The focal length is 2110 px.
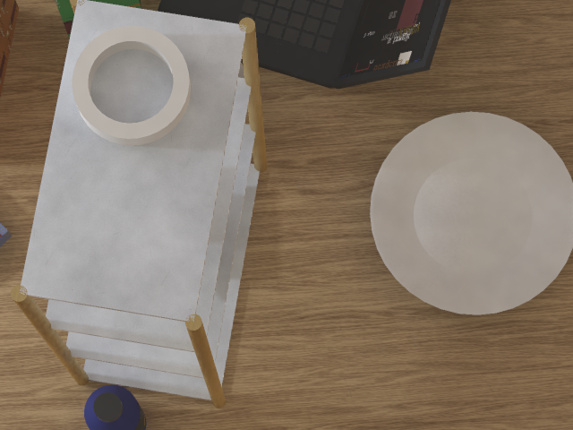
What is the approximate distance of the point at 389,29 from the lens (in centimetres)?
235.8

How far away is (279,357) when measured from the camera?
7.803 feet

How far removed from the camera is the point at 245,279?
2398 mm

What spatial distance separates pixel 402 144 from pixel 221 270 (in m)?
0.31

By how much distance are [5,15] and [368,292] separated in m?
0.52

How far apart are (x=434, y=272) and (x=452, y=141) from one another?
0.15 meters

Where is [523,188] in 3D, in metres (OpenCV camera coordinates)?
(0.271, -0.030, 2.414)

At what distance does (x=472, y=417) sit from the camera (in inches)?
92.95

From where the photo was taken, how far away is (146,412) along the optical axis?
2.37m

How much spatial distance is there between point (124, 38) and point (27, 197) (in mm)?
575

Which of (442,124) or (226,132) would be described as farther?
(442,124)

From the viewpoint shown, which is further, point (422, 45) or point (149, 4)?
point (149, 4)

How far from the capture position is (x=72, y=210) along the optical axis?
1.88 meters

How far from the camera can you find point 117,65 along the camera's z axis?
1.91 metres

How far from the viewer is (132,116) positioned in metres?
1.90

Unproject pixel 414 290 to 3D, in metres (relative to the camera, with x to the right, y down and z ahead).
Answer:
(0.143, 0.085, 2.370)

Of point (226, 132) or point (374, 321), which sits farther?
point (374, 321)
